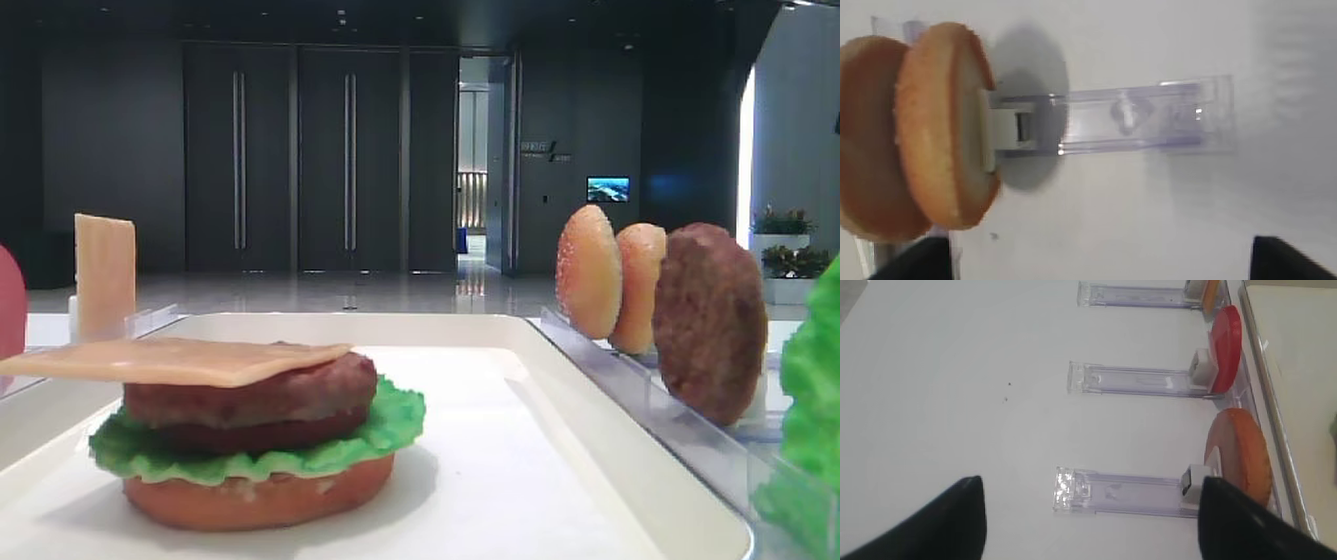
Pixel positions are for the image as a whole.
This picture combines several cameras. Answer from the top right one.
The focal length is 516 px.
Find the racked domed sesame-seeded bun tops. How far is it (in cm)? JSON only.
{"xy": [949, 124], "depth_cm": 19.5}
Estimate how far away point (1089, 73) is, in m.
0.276
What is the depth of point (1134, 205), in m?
0.281
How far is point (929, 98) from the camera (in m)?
0.194
